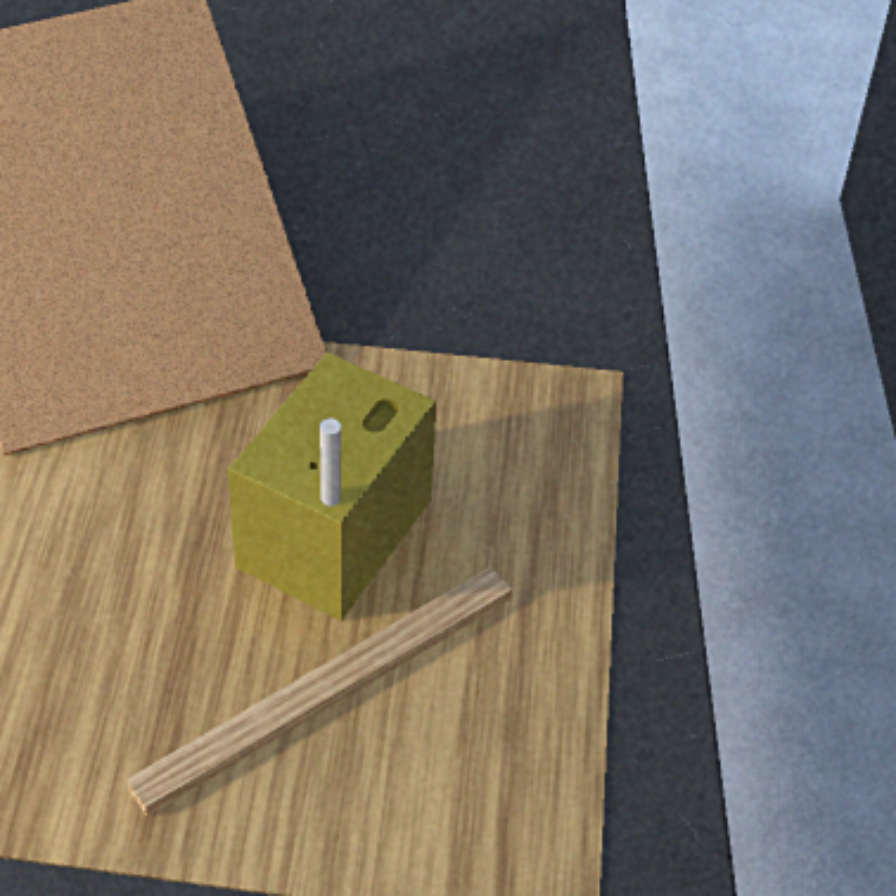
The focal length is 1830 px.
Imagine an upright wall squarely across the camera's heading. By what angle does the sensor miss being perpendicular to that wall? 41°
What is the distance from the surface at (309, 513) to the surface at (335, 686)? 8 cm
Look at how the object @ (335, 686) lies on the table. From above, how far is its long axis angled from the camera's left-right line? 37°
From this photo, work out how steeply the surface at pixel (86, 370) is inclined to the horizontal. 26°
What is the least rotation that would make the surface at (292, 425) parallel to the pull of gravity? 90°
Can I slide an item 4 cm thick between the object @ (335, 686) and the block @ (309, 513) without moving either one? no
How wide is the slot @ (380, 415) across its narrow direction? 1 cm
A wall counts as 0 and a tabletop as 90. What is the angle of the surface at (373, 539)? 0°
